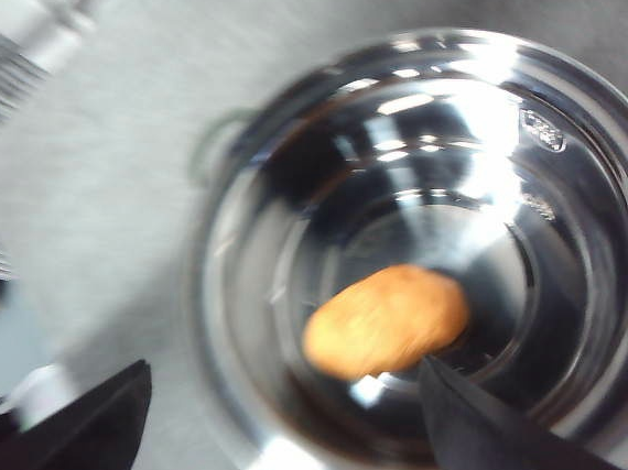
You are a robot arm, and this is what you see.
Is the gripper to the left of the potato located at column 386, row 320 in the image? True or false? True.
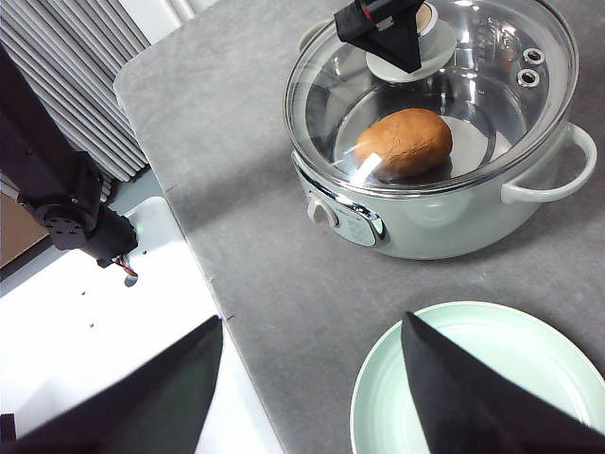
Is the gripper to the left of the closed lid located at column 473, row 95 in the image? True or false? True.
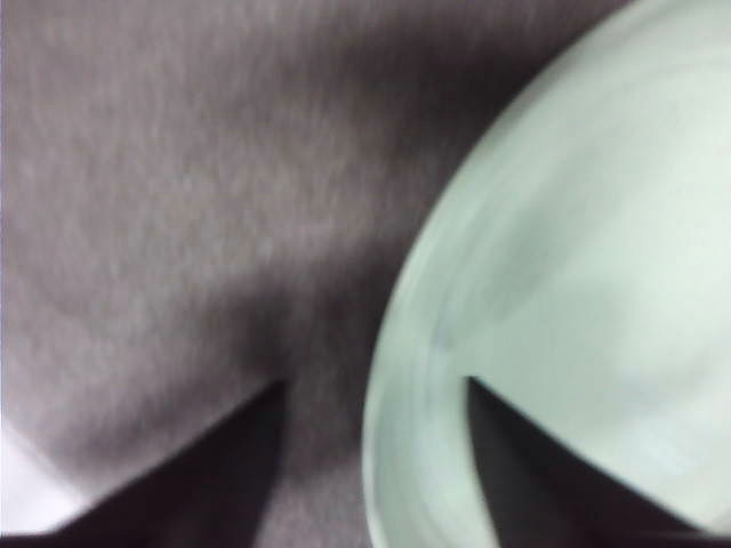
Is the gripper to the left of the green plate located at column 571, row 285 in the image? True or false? True.
